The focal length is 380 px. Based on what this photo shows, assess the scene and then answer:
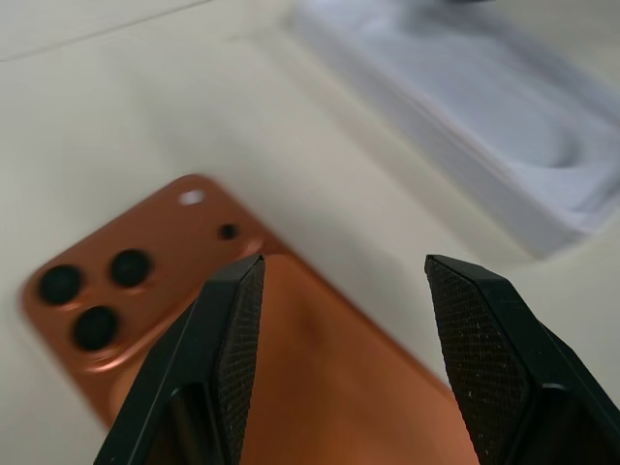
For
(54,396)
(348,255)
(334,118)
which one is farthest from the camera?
(334,118)

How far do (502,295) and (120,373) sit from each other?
0.361ft

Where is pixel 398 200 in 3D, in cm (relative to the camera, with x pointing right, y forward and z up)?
(3.9, 16.8, 1.5)

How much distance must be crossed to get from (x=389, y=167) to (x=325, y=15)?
0.357ft

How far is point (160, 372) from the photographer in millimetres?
61

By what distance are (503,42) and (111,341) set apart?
26.2 centimetres

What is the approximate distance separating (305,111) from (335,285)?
0.09 m

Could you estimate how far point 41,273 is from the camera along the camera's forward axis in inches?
5.18

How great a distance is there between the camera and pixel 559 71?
0.22 metres

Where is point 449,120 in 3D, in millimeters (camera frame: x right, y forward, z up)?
(70, 190, 57)

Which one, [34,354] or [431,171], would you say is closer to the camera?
[34,354]

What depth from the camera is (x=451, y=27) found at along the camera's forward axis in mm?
234

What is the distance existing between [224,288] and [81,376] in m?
0.08

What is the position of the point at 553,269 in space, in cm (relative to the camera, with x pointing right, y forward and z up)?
(10.2, 15.8, -1.5)

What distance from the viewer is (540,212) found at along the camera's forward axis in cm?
17.0

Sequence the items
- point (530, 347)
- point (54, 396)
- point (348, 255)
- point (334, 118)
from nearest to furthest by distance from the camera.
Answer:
point (530, 347) → point (54, 396) → point (348, 255) → point (334, 118)

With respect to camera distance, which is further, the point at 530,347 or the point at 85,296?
the point at 85,296

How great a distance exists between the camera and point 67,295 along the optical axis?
127mm

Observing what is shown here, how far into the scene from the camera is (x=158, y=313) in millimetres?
126

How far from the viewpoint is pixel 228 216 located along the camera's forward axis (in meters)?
0.14

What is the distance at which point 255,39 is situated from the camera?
21.2cm

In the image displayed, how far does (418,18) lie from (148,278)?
0.22 metres
